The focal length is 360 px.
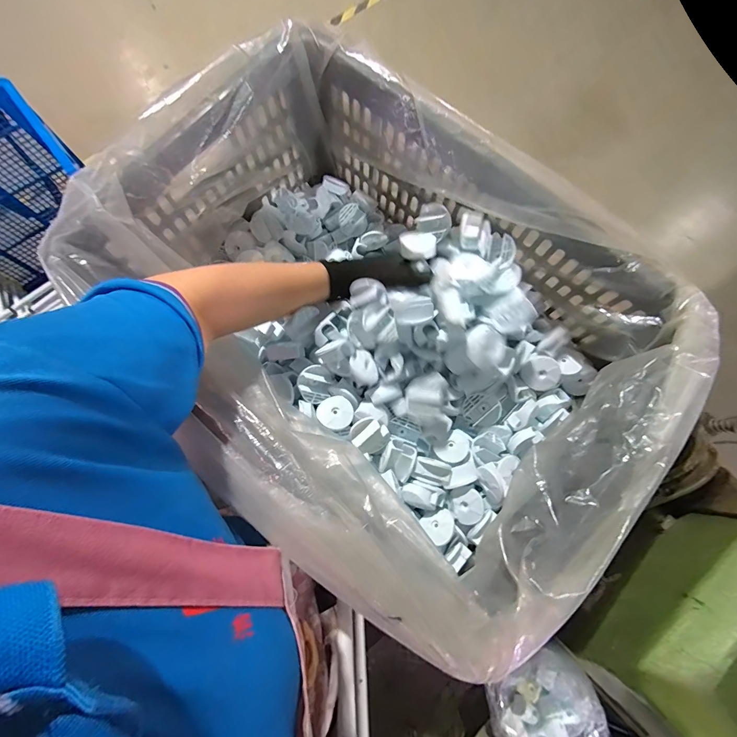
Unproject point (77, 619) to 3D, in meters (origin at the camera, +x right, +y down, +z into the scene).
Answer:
(-0.120, 0.104, 0.142)

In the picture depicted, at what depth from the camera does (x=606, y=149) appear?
2094 millimetres

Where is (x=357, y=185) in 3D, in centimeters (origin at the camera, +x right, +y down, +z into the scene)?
(-2.0, -31.8, 63.5)

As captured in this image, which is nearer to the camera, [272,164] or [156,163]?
[156,163]

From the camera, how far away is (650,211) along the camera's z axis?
1.977 m

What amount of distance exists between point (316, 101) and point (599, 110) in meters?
2.383

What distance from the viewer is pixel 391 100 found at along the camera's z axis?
1.442 feet

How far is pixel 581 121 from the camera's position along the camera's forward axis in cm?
214.8

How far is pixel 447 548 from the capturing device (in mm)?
438

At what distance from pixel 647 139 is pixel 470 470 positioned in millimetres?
2505

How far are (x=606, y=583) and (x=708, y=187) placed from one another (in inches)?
94.15

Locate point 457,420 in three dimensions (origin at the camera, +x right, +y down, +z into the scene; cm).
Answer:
(13.2, 7.9, 52.8)

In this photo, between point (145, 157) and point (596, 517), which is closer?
point (596, 517)

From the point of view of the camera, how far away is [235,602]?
19.9cm

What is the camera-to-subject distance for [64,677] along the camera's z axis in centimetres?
10.6

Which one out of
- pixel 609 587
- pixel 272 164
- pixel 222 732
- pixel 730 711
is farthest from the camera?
pixel 272 164

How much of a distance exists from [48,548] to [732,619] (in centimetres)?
47.0

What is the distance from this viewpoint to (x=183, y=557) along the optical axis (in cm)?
18.6

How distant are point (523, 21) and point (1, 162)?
8.328 ft

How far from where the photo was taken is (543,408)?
49.1cm

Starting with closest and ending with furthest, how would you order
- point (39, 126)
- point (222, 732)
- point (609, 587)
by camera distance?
point (222, 732), point (609, 587), point (39, 126)

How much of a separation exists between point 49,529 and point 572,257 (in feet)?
1.666

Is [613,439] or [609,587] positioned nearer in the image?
[613,439]
